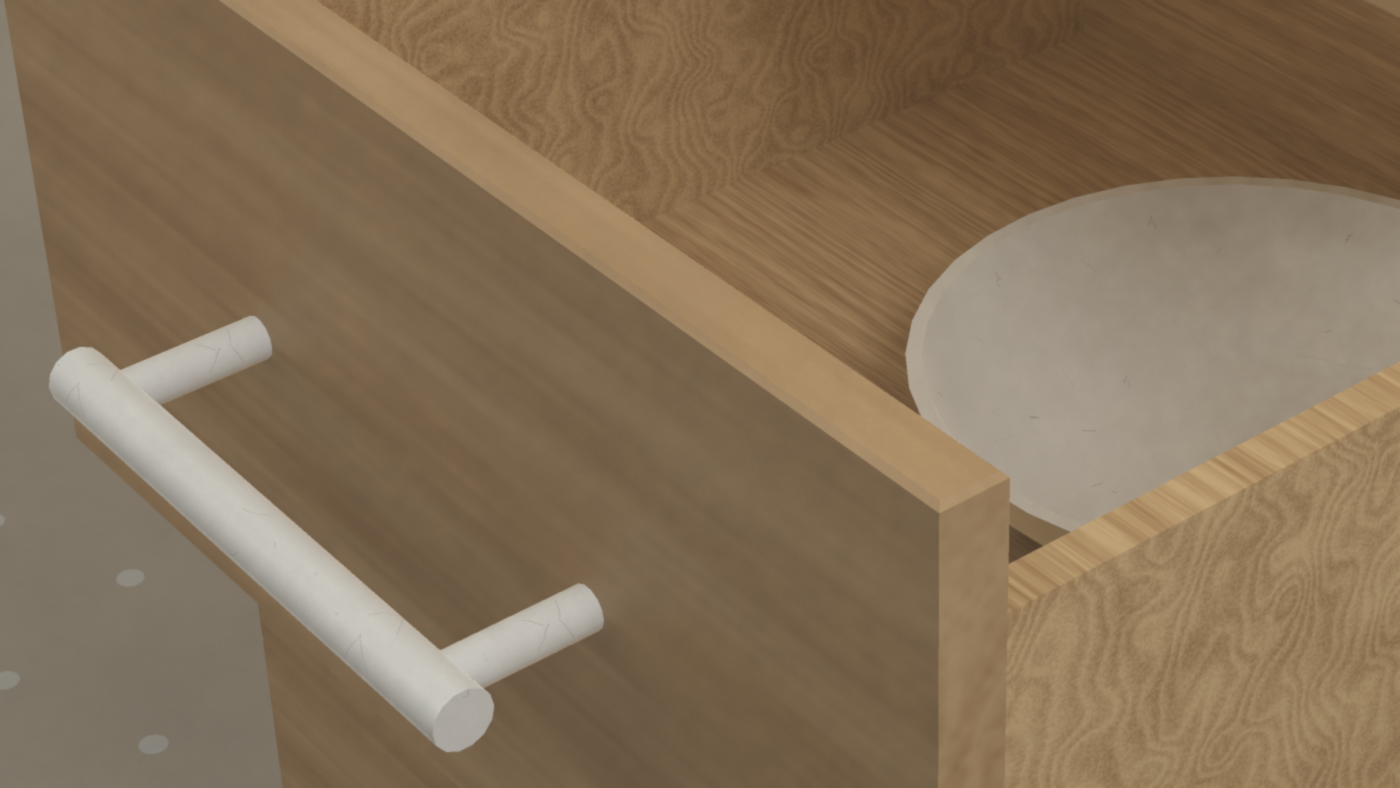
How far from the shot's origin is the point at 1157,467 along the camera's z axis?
26.84 inches

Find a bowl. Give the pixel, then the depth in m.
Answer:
(1152, 333), 0.712 m

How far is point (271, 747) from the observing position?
34.02 inches

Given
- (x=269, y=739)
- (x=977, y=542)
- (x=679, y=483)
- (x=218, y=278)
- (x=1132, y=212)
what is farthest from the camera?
(x=269, y=739)

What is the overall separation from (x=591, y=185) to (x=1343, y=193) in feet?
0.510

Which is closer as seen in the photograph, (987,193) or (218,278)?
(218,278)

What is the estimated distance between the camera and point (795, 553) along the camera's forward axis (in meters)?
0.495

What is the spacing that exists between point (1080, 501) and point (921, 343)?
0.042 m

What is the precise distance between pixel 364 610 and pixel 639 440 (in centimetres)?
5.6

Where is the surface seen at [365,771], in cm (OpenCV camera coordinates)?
(-7.0, 7.8, 74.8)

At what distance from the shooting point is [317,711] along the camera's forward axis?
75.7 centimetres

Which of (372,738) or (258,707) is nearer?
(372,738)

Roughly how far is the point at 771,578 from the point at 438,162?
8.5 centimetres

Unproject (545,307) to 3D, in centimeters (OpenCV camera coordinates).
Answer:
(-2.3, -1.3, 52.7)

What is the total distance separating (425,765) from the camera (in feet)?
2.364

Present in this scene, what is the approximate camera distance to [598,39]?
2.413 feet

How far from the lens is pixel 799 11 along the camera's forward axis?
767 mm

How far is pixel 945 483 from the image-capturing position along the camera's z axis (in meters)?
0.464
